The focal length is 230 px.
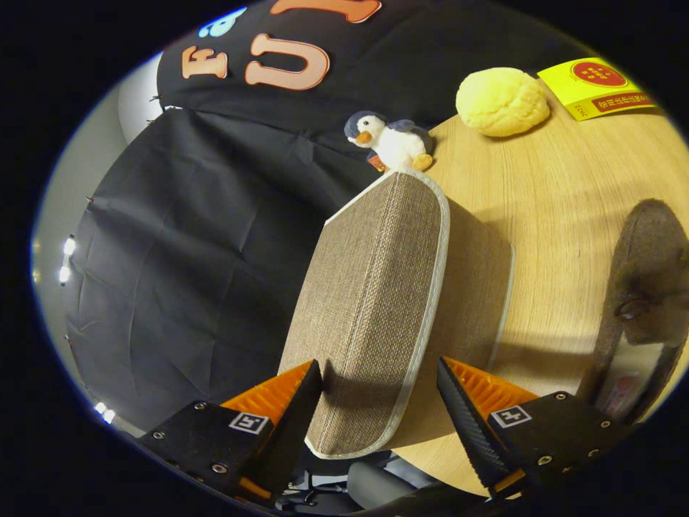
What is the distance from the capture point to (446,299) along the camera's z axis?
0.528ft

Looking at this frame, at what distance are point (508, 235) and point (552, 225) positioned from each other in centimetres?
6.3

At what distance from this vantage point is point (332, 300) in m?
0.18

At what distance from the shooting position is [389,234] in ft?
0.48

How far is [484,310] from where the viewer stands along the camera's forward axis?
7.19 inches

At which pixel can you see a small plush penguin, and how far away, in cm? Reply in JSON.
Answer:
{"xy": [390, 141], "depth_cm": 43.9}

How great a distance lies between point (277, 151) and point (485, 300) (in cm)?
101.4

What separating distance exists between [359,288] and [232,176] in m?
1.00

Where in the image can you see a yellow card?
(596, 87)

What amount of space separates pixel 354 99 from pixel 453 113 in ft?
1.07

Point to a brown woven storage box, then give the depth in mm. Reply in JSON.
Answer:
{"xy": [377, 287], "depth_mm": 135}

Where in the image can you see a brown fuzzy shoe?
[650, 287]

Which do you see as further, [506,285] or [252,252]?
[252,252]

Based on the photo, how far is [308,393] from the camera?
112mm

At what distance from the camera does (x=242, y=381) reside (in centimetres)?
77.1

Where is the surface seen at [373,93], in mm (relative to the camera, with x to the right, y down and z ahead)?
(63, -581, 548)

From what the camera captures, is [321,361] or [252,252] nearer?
[321,361]

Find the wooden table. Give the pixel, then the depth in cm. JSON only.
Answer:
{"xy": [557, 187], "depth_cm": 18.2}

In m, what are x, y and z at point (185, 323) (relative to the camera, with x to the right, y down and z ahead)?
(-0.642, 0.278, 0.745)

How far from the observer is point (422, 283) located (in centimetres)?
14.7

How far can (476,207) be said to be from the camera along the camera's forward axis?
0.31 meters

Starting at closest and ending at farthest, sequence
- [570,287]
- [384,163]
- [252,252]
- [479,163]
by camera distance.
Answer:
[570,287] < [479,163] < [384,163] < [252,252]
